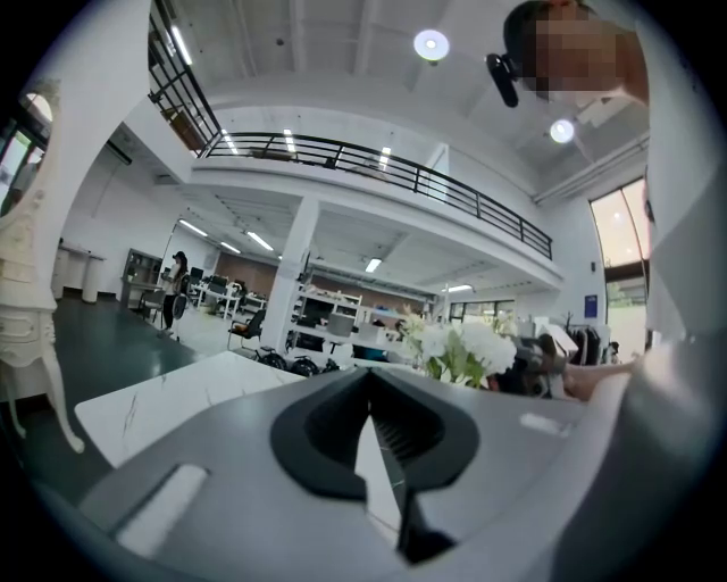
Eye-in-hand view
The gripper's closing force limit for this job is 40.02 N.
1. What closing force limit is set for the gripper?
The closing force limit is 40.02 N.
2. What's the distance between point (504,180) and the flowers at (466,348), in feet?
Somewhere around 19.1 ft.
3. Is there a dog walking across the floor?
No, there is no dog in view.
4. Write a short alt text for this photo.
Fisheye view past a dark gripper into a bright, white-walled workspace with an upper balcony.
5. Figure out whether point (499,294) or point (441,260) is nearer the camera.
Pretty sure it's point (441,260).
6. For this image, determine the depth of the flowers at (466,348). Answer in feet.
Close to 0.6 ft.
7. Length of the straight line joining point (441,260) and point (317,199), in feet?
~10.8 ft
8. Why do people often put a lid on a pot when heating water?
A lid keeps heat and steam in, so the water heats up faster.
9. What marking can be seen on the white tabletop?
It has thin, dark marble-like veins running across it.
